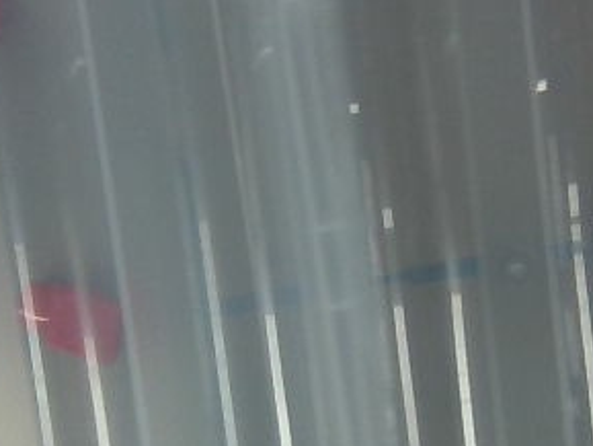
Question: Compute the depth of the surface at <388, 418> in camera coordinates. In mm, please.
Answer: 330 mm

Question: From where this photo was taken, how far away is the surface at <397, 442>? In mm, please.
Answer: 330 mm

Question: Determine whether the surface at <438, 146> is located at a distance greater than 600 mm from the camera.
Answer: No

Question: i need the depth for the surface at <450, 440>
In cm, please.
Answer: 32.9 cm

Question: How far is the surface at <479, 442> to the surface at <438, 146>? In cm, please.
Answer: 10.5 cm

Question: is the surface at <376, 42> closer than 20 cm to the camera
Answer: No

